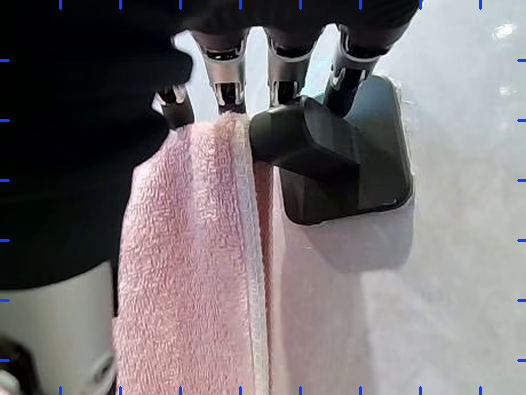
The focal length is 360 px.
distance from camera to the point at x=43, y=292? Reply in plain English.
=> It's about 2.4 inches away.
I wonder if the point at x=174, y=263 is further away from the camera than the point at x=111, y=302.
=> Yes
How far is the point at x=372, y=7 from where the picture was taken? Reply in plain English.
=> Looks like 3.4 inches.
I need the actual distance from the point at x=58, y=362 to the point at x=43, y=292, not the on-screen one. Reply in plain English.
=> The distance is about 0.6 inches.
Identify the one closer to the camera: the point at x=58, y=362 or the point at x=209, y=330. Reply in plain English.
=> It's the point at x=58, y=362.
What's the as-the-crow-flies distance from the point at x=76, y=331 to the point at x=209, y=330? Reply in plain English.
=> Around 3.8 inches, point to point.
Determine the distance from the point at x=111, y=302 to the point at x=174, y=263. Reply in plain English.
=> They're about 3.5 inches apart.
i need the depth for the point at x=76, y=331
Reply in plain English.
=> Close to 2.6 inches.
